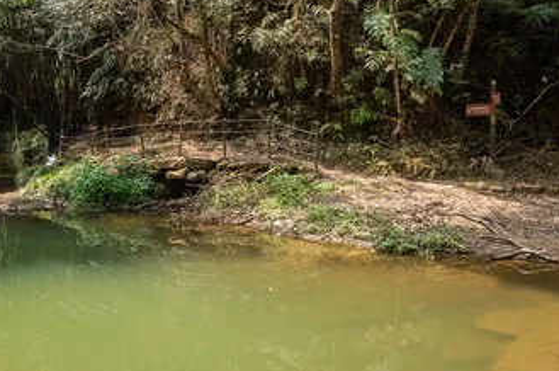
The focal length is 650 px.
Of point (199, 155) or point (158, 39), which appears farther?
point (158, 39)

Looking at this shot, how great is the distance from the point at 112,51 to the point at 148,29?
8.15 feet

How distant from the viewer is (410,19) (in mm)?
15190

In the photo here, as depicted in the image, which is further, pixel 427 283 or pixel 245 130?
pixel 245 130

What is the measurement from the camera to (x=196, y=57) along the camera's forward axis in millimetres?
17801

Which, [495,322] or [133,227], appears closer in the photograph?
[495,322]

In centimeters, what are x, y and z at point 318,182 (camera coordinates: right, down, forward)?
(76, -6, 1323)

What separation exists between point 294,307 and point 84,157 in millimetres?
9387

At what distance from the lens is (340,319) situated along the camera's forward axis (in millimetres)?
7864

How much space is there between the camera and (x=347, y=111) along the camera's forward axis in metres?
15.4

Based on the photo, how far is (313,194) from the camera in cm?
1275

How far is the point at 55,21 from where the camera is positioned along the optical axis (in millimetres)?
15757

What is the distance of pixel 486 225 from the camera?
35.7 ft

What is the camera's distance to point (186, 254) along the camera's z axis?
422 inches

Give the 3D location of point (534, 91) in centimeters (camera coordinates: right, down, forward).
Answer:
(594, -223, 1601)

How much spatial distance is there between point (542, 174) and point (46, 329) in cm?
1061

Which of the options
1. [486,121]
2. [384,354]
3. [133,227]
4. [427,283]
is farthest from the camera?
[486,121]

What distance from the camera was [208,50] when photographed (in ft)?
52.1

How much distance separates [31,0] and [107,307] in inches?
450

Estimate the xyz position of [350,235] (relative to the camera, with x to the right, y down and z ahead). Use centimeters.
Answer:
(117, 84, 1109)

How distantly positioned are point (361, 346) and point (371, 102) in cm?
896

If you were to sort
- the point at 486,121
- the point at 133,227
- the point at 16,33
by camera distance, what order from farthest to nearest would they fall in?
the point at 16,33 > the point at 486,121 > the point at 133,227

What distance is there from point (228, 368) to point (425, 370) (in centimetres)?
190
